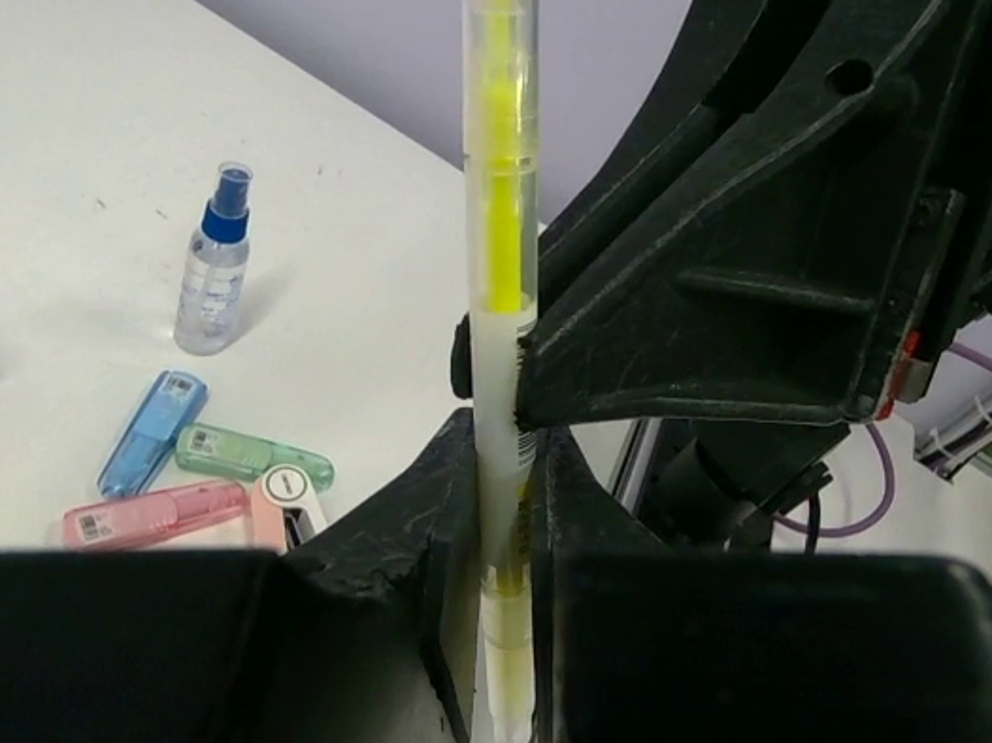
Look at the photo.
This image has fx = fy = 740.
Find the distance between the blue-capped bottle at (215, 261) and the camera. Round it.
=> Somewhere near 0.40 metres.
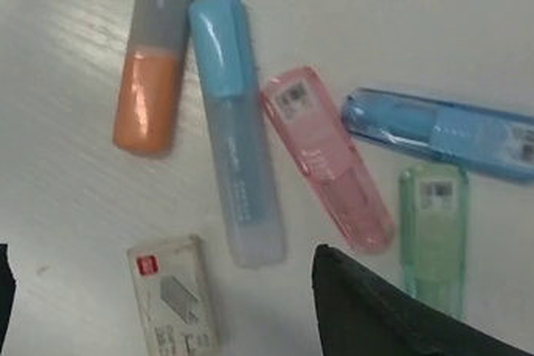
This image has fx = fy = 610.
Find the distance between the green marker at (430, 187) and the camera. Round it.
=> Somewhere near 0.25 metres.
